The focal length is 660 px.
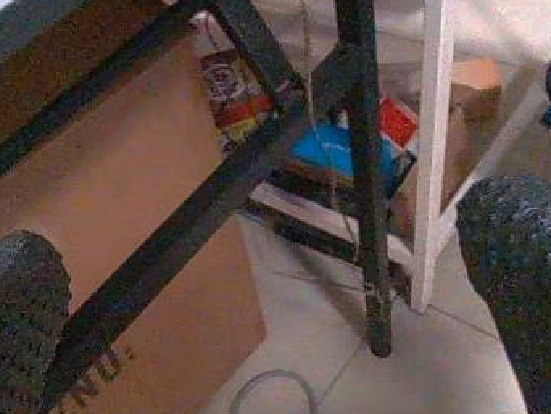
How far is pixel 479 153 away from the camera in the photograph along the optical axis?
107.9cm

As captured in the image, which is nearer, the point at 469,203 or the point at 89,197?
the point at 469,203

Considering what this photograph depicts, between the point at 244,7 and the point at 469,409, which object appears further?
the point at 469,409

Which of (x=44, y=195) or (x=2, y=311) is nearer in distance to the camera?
(x=2, y=311)

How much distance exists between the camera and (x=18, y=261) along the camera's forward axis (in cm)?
8.3

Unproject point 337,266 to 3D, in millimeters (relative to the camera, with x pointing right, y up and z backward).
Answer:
(92, -89, -1005)

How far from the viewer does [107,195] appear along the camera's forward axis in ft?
1.666

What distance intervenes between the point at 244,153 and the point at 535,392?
0.403m

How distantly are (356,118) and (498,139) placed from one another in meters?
0.418

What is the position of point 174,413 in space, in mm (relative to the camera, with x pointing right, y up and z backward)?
(-124, -253, -802)

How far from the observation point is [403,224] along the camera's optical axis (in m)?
0.860

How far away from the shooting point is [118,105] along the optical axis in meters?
0.483

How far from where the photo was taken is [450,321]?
36.42 inches

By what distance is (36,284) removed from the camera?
8.7 cm

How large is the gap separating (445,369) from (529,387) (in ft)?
2.751

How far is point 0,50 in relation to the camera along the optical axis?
23.9 cm

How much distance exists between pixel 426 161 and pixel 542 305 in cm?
64.7
